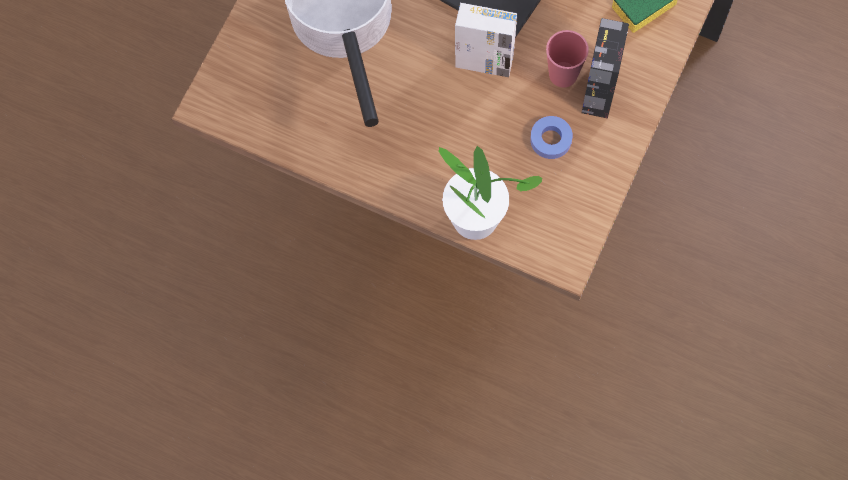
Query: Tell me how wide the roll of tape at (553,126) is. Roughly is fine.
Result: around 6 cm
